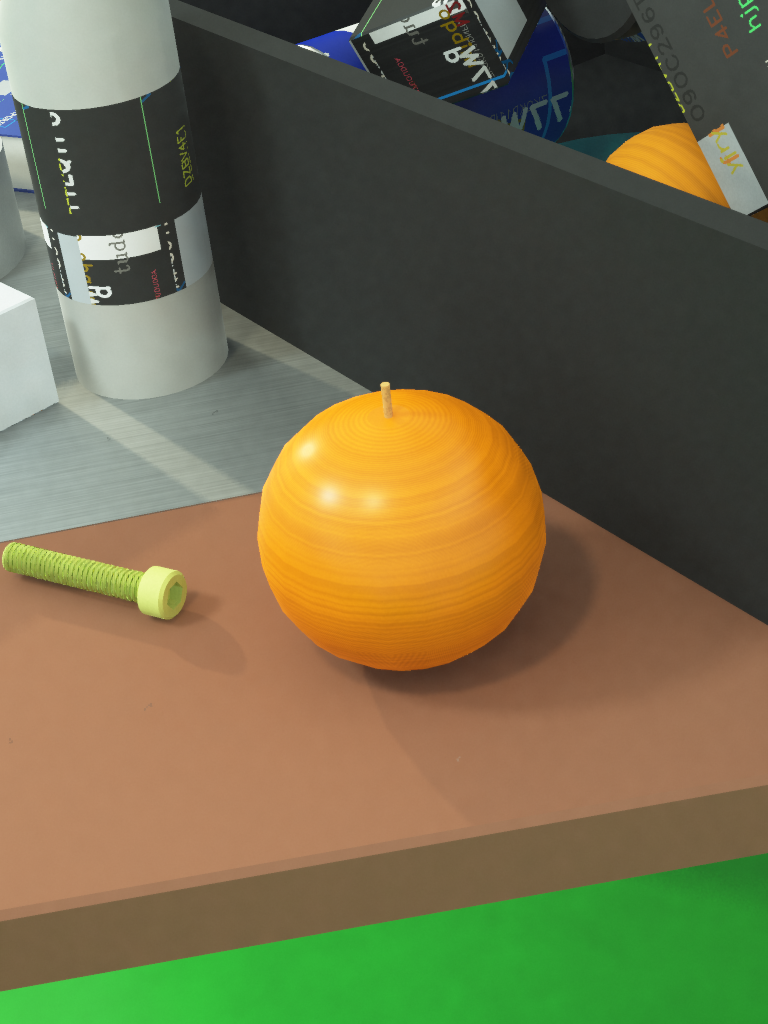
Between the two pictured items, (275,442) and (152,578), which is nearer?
(152,578)

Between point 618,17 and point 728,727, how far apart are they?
28.9cm

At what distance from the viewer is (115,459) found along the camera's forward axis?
62.3cm

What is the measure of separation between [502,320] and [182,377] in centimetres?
15.3

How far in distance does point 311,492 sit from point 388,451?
24 millimetres

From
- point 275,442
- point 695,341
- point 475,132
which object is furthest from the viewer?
point 275,442

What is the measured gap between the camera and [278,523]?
18.93 inches

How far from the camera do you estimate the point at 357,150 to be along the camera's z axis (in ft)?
1.916

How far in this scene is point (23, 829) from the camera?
471 mm

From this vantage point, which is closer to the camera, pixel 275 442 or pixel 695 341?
pixel 695 341

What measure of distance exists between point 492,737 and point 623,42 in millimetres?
511

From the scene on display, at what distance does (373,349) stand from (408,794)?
212 mm

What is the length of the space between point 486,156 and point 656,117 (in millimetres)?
323

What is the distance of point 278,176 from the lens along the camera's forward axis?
0.635 metres

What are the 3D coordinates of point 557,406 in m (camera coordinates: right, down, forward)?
(0.055, -0.033, 0.551)

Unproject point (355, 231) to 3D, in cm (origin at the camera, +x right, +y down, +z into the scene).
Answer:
(-1.0, -9.8, 60.7)

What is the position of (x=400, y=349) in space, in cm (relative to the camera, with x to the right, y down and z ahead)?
(0.6, -5.7, 61.5)

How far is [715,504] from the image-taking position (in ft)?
1.662

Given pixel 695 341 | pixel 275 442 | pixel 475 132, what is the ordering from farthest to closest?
pixel 275 442 → pixel 475 132 → pixel 695 341

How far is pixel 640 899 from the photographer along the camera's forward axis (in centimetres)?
140.0

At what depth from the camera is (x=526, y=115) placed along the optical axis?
705mm

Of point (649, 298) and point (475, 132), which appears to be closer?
point (649, 298)

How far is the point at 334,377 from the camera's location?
0.656 m
